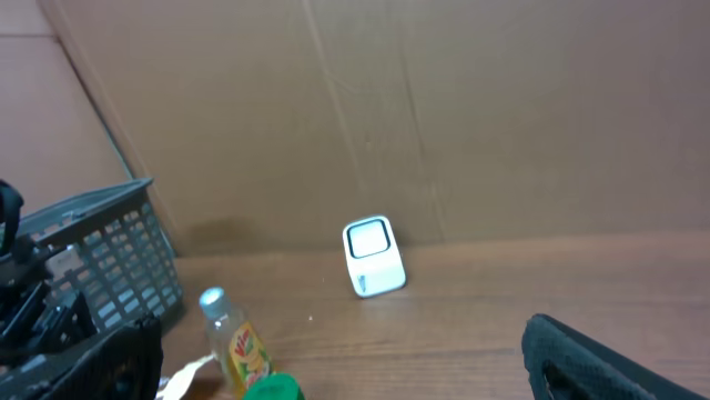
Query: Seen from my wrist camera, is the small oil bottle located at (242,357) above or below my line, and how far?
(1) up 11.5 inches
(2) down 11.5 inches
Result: 2
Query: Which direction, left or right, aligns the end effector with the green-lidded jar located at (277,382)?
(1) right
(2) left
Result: 2
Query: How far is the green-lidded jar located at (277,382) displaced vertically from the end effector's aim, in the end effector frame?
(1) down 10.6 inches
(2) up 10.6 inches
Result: 1
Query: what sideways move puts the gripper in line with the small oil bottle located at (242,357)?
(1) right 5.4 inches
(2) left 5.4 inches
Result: 2
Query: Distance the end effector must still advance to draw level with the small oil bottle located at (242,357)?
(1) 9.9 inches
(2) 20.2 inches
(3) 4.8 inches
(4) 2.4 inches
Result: 1
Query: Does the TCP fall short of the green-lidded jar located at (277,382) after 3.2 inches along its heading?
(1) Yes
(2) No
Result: 1
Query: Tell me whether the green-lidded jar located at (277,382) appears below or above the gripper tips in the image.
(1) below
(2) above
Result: 1
